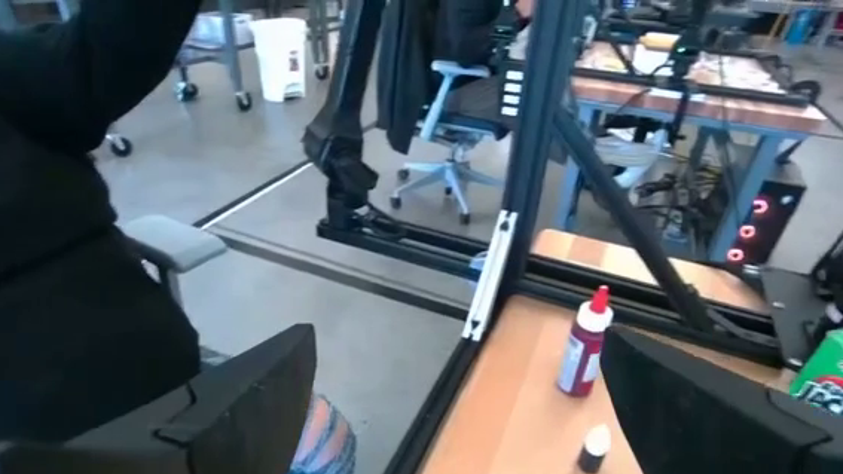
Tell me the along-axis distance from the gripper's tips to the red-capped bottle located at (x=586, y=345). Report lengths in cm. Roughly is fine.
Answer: 29
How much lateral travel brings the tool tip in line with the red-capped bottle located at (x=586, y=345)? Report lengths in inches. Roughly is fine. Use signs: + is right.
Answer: 6
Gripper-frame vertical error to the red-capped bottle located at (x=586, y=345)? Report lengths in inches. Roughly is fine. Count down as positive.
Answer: 6
